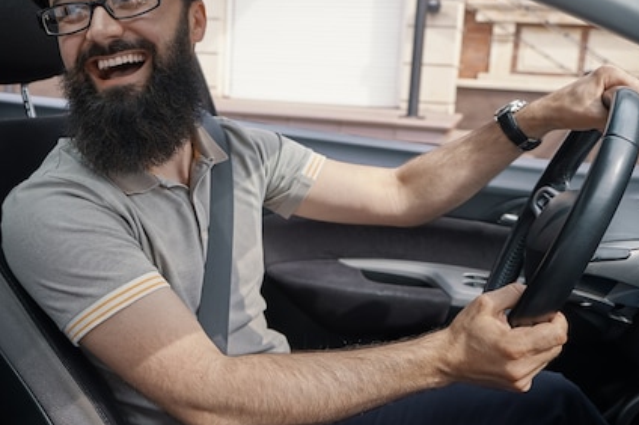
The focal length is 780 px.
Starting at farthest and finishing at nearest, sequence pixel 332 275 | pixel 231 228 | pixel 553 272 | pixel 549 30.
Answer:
pixel 549 30
pixel 332 275
pixel 231 228
pixel 553 272

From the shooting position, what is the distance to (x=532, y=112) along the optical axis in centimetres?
147

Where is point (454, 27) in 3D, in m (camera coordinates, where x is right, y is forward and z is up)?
(1.30, 7.55, 1.79)

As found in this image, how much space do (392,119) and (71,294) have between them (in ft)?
20.3

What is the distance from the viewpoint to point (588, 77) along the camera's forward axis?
138cm

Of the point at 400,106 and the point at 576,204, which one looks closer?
the point at 576,204

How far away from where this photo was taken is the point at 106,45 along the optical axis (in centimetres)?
132

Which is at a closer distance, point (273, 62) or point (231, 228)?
point (231, 228)

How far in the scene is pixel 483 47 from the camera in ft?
26.1

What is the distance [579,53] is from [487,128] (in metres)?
6.38

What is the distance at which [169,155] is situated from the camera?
4.54 ft

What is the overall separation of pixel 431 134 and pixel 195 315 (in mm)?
5948

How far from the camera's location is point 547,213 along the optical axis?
3.96 ft

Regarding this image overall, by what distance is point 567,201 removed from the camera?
3.86 ft

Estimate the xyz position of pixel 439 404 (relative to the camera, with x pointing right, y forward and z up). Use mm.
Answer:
(229, 1517, -368)

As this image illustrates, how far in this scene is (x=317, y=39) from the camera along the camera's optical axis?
836 cm

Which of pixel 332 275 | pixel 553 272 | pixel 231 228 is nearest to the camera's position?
pixel 553 272

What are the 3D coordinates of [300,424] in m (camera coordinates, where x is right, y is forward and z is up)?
(-0.03, 1.12, -0.30)

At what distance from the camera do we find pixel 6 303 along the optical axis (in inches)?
46.1

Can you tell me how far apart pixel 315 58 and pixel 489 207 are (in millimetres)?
6349

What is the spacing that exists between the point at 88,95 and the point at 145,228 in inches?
11.1

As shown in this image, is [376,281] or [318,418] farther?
[376,281]

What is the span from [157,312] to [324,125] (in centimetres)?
634
